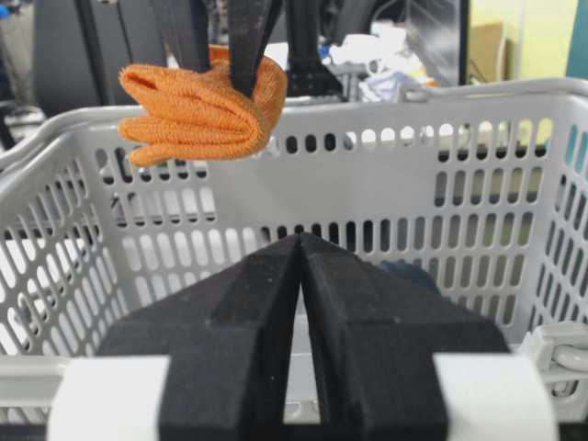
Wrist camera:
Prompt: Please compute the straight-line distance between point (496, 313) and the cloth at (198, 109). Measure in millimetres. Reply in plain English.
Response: I'd say 334 millimeters.

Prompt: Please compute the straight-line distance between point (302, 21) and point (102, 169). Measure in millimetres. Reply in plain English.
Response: I'd say 428 millimeters.

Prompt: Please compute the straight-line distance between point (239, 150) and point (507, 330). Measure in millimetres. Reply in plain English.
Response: I'd say 334 millimeters.

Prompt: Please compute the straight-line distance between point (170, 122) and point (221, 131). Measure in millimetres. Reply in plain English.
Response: I'd say 22 millimeters.

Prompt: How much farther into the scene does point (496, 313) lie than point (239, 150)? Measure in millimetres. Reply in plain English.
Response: Point (496, 313) sits 245 millimeters further back.

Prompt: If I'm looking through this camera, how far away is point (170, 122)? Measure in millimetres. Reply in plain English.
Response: Roughly 229 millimeters.

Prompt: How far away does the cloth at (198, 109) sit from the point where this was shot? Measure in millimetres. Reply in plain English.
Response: 222 millimeters.

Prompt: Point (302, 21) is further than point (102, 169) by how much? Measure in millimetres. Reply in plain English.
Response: Something like 331 millimeters.

